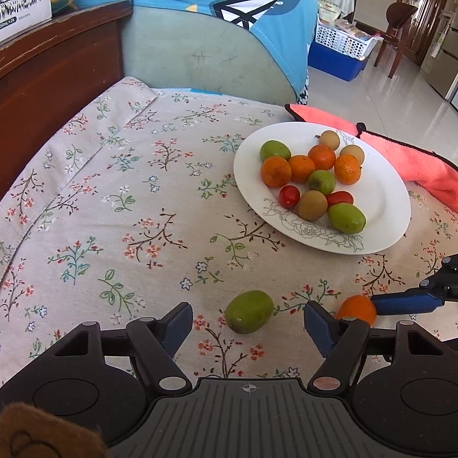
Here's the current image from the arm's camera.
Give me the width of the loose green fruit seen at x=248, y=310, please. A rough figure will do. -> 0.03 m
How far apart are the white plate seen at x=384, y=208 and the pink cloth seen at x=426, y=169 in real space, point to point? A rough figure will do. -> 0.11 m
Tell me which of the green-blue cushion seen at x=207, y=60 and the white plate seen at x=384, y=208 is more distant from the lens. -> the green-blue cushion
